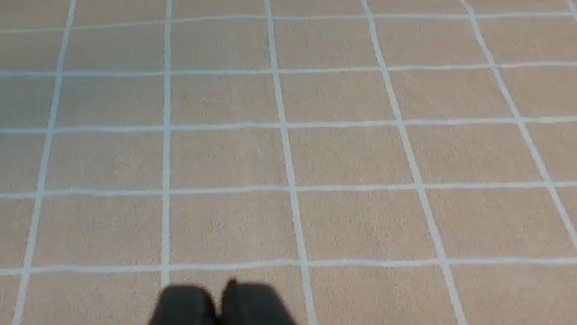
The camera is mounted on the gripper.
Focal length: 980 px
1. Tell me the distance from the viewpoint to point (419, 183). I need it in cm.
39.5 cm
2. Is point (456, 112) nearer the camera than point (189, 248) is? Reply YES or NO.
NO
3. Kindly provide the distance between point (419, 183) and point (229, 52). I need it in cm.
11.7 cm
4. What's the z-distance of point (33, 2) from the camera in cm?
48.7 cm
5. Looking at this photo, what's the depth of point (229, 52) in cm?
45.9 cm
